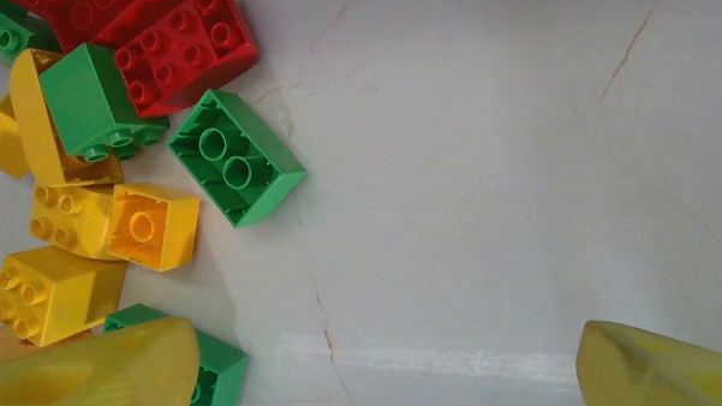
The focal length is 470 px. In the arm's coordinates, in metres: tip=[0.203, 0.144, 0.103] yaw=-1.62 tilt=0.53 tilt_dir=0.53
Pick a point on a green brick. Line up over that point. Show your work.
Green brick: pixel (222, 360)
Where the gripper would land: (461, 256)
Gap right in the picture: about -0.099 m
Gap up in the picture: about -0.049 m
Picture right, in the arm's axes = (cos(yaw), sin(yaw)) = (cos(-1.62), sin(-1.62)) = (-0.049, -0.999)
Picture up, in the arm's axes = (-sin(yaw), cos(yaw)) = (0.999, -0.049)
Move = gap right * picture right + gap up * picture up = -0.099 * (-0.049, -0.999) + (-0.049) * (0.999, -0.049) = (-0.044, 0.101) m
Target = tip + move = (0.203, 0.144) + (-0.044, 0.101) = (0.159, 0.245) m
Length of the move = sqrt((-0.044)^2 + 0.101^2) = 0.110 m
Lined up to begin with (within 0.02 m)? 0.110 >= 0.02, so no
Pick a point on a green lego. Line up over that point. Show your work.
Green lego: pixel (228, 149)
Where the gripper would land: (461, 256)
Gap right in the picture: about -0.088 m
Gap up in the picture: about 0.041 m
Picture right, in the arm's axes = (cos(yaw), sin(yaw)) = (cos(-1.62), sin(-1.62)) = (-0.049, -0.999)
Picture up, in the arm's axes = (-sin(yaw), cos(yaw)) = (0.999, -0.049)
Move = gap right * picture right + gap up * picture up = -0.088 * (-0.049, -0.999) + 0.041 * (0.999, -0.049) = (0.045, 0.086) m
Target = tip + move = (0.203, 0.144) + (0.045, 0.086) = (0.248, 0.230) m
Length of the move = sqrt(0.045^2 + 0.086^2) = 0.097 m
Lined up to begin with (within 0.02 m)? 0.097 >= 0.02, so no
